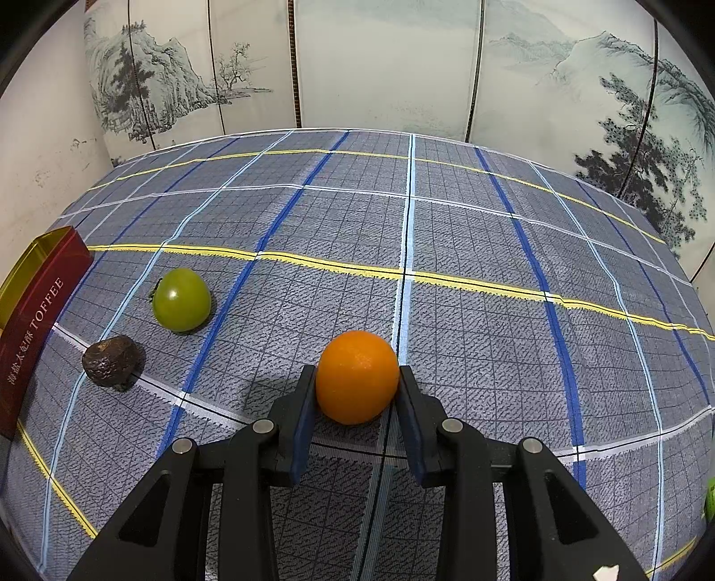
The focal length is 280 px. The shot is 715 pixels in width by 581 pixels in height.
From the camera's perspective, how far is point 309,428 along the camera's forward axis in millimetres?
87

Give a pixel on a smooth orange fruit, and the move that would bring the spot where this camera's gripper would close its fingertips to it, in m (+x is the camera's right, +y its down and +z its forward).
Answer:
(356,376), offset (0.000, -0.010, -0.032)

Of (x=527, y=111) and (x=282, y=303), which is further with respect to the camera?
(x=527, y=111)

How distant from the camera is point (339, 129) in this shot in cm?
39.9

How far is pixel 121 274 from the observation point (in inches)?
7.11

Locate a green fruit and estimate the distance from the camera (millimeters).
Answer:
[181,300], 128 millimeters

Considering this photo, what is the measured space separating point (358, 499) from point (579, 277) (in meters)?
0.23

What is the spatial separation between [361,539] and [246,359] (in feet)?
0.34

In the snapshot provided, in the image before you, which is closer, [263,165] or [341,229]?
[341,229]

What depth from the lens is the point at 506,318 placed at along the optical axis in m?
0.15

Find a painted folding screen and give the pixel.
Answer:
(384, 63)

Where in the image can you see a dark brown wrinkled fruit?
(112, 361)

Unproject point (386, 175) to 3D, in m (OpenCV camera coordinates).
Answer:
(0.034, -0.136, 0.269)

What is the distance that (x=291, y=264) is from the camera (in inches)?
7.02

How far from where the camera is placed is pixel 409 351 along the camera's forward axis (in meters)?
0.14

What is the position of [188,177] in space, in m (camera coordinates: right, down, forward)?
(-0.232, -0.176, 0.303)

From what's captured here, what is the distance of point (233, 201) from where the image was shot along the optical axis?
9.54 inches

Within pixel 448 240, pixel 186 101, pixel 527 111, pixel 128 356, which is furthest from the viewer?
pixel 186 101

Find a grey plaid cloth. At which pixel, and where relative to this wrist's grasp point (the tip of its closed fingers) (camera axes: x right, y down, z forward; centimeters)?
(447, 224), offset (7.5, -10.2, 8.2)

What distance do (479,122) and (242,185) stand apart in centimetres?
66.6

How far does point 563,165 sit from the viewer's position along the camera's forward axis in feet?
1.72

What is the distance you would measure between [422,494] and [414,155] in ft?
1.17
